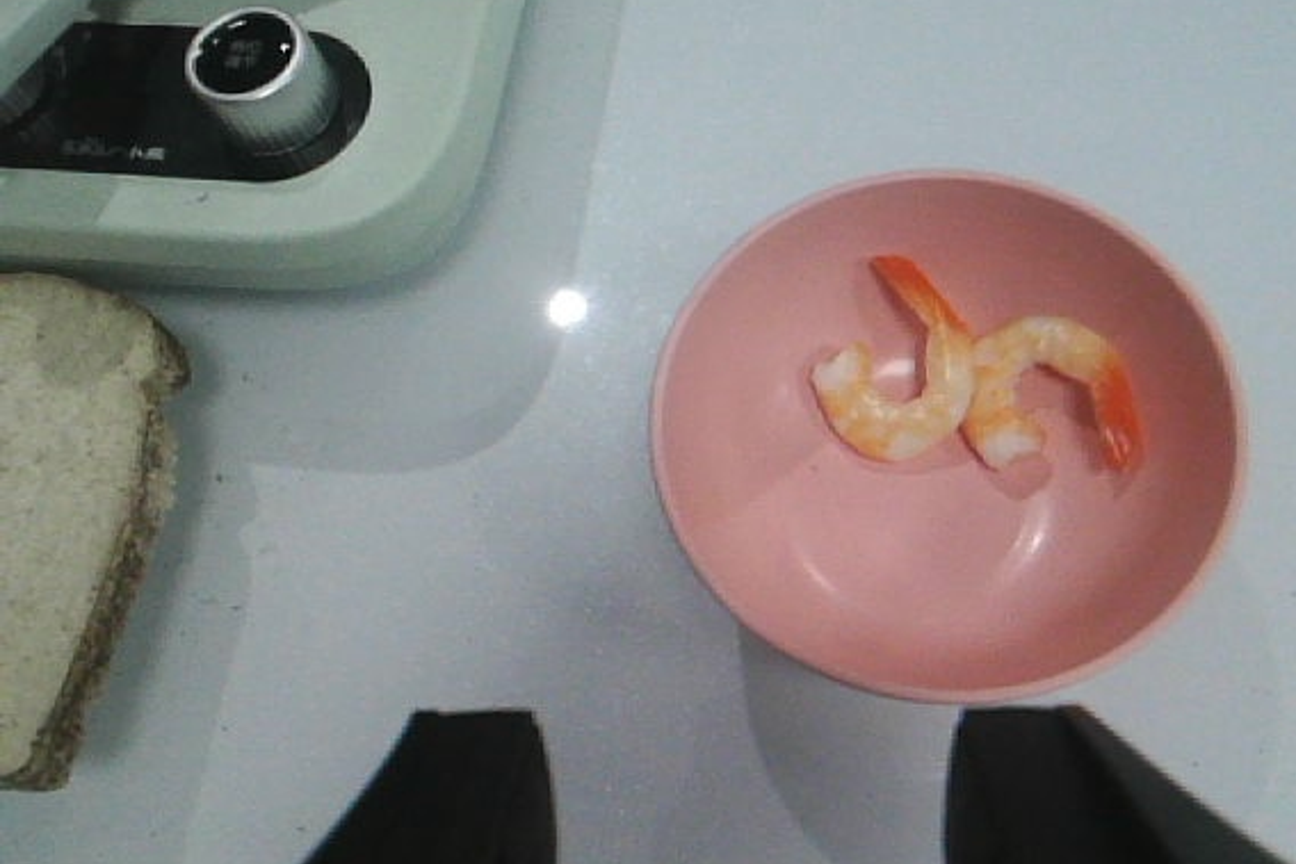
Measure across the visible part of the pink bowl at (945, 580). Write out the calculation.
Actual span ≈ 13.1 cm
Edge pixels: (685, 305), (1207, 566)
Span in pixels = √((1207 - 685)² + (566 - 305)²) = 584 px
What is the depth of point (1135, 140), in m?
0.35
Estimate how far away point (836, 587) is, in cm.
29.3
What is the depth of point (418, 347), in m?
0.34
